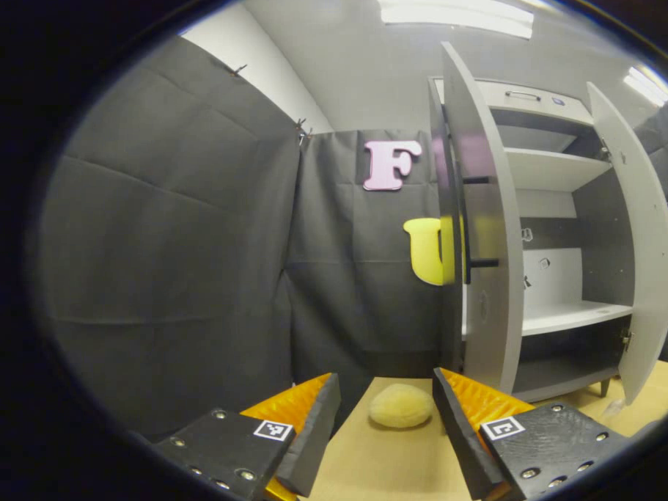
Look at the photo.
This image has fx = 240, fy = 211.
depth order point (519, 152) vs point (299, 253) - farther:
Point (299, 253).
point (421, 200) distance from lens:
92.3 centimetres.
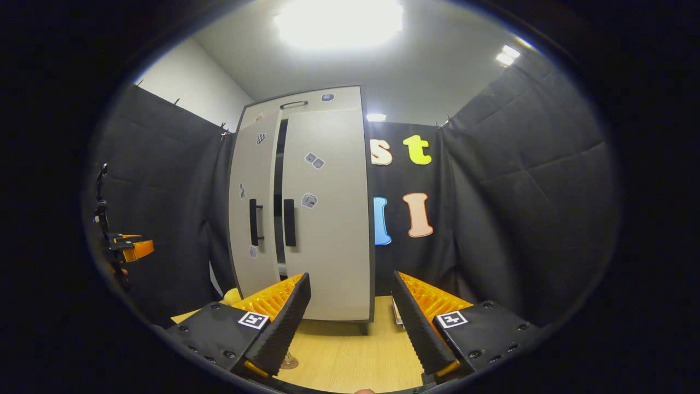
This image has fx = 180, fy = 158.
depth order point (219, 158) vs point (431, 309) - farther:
Point (219, 158).
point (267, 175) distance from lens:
47.9 centimetres.
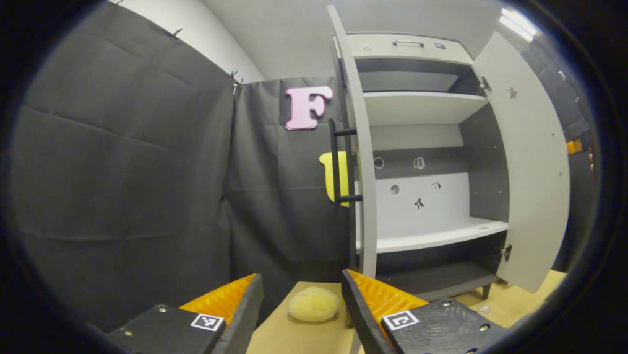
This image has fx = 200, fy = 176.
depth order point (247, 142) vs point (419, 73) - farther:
Point (247, 142).
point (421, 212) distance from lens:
70.7 centimetres.
